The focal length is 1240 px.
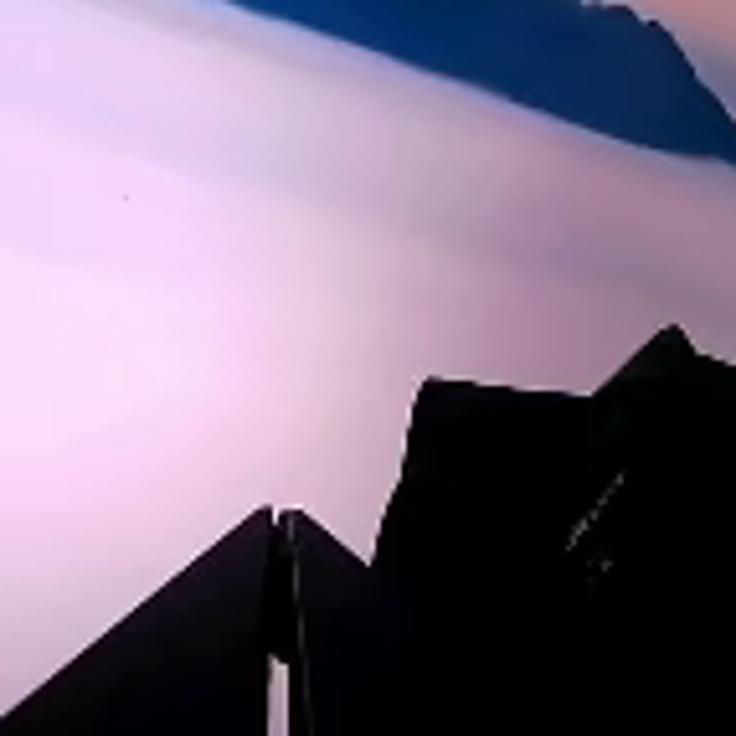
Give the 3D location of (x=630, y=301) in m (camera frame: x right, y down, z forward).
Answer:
(0.102, -0.026, 0.491)

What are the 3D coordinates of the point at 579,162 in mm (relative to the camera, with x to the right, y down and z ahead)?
(79, -77, 470)

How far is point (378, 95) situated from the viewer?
1.422ft

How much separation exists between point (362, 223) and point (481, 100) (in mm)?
63

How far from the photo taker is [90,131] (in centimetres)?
39.6

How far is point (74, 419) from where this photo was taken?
414 mm

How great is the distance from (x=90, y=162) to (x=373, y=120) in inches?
3.99

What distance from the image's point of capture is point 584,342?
486 millimetres

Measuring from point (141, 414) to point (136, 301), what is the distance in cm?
4.0

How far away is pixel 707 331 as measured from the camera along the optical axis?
0.508 m

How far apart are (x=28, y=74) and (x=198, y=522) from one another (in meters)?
0.166

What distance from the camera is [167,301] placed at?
16.46 inches

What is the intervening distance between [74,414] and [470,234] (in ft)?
0.518

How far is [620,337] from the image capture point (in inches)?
19.39

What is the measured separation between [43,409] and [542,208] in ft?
0.649

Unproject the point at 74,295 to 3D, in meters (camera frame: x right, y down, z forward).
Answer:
(-0.097, -0.024, 0.405)

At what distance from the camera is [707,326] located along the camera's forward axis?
1.666ft

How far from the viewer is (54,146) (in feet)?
1.289
